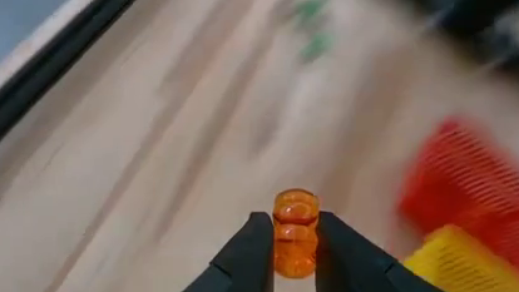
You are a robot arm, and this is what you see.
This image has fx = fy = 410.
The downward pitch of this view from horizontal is 55 degrees.
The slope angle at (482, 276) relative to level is 39 degrees.
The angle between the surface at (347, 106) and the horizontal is 0 degrees.
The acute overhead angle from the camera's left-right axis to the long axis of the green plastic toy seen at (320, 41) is 54 degrees.
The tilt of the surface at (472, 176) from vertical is 42 degrees.
